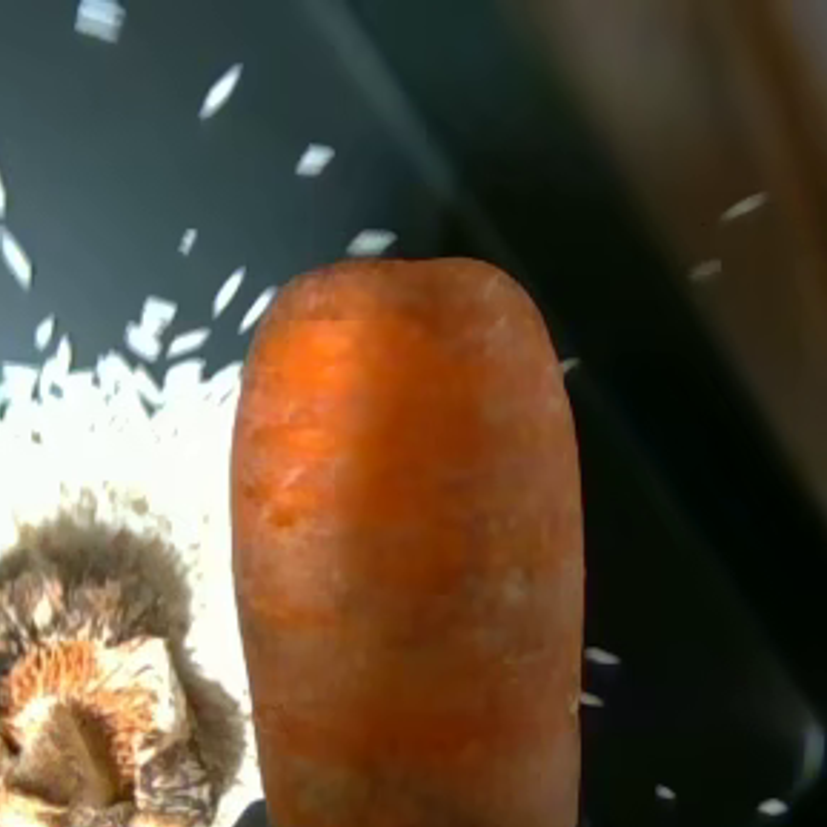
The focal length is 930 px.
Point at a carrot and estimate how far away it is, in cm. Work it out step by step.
Location: (404, 476)
Edges: (244, 645), (579, 645)
Apparent size = 579 - 244 = 335 px
True size ≈ 2.8 cm
Depth = focal length · true size / apparent size = 930 · 2.8 / 335 = 7.8 cm
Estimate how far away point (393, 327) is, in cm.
7.4
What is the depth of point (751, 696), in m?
0.205
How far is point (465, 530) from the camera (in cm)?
7.2
